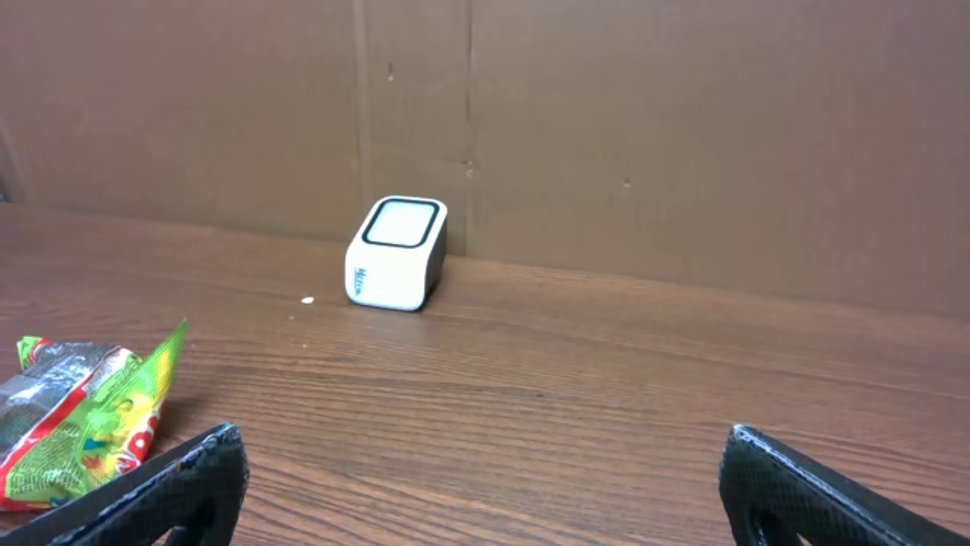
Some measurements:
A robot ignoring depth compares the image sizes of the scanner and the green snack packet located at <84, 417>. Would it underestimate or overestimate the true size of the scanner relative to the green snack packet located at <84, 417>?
Underestimate
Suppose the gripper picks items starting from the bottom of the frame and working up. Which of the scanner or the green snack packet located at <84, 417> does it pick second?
The scanner
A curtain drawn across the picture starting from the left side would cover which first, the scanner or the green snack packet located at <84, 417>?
The green snack packet
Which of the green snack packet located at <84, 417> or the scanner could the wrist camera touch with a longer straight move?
The scanner
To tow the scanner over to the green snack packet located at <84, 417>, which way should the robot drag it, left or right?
Left
